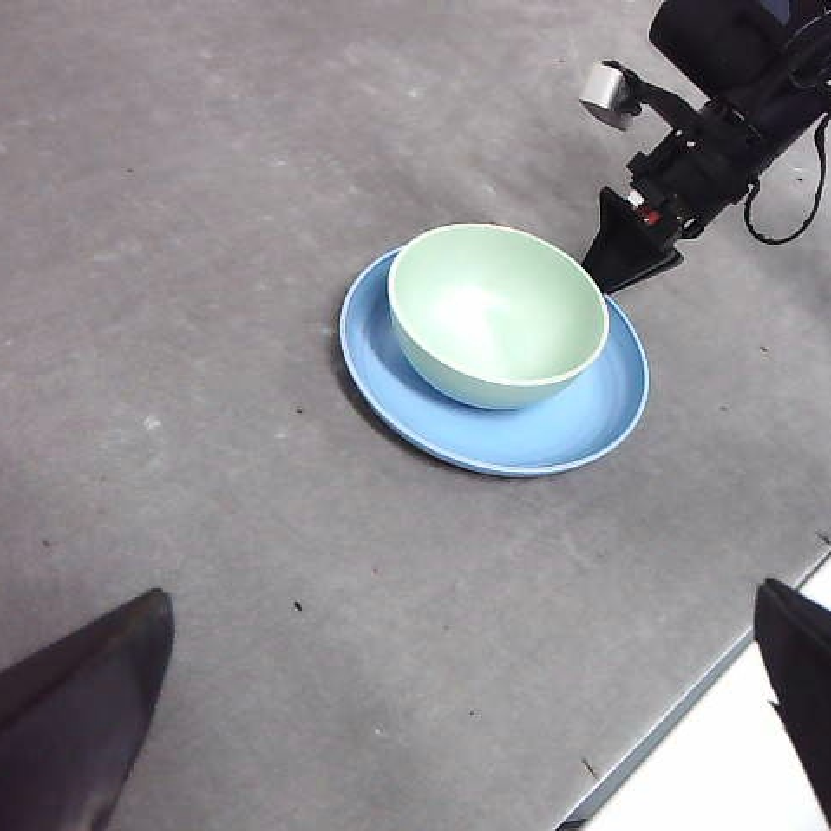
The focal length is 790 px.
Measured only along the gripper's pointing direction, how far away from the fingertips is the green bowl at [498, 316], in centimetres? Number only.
41.4
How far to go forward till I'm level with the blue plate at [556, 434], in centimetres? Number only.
34.0
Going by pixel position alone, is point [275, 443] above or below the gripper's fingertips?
above
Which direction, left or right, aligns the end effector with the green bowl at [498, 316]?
right
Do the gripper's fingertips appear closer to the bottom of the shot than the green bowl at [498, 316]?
yes
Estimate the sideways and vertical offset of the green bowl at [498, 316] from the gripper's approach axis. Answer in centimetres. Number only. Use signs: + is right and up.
2.0, -5.1
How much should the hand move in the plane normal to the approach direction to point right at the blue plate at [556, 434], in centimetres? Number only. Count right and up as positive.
5.3, -10.7
